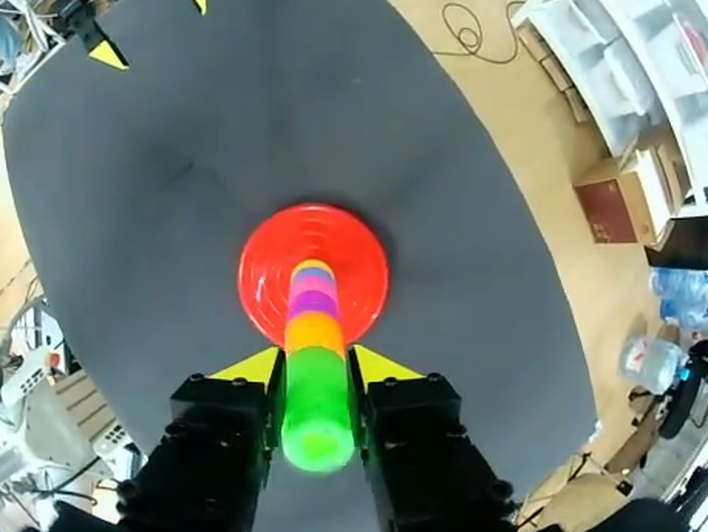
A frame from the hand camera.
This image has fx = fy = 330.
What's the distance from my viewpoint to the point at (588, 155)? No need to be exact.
122 cm
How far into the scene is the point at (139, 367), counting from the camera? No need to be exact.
37 cm
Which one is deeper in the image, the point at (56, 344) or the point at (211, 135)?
The point at (56, 344)
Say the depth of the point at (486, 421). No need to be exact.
42 cm
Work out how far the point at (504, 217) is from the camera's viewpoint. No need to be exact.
39 cm
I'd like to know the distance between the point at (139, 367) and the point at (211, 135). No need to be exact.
33 cm
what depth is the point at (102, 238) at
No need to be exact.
34 cm
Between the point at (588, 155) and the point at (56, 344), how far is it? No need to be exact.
224 cm
